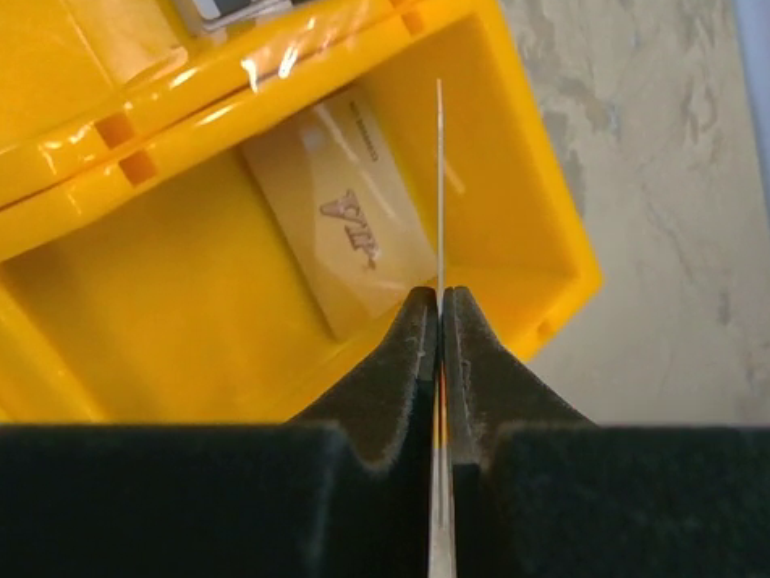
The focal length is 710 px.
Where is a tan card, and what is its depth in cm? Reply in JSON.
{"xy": [321, 162], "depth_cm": 26.2}
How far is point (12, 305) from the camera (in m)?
0.17
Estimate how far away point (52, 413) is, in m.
0.18
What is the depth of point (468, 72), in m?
0.23
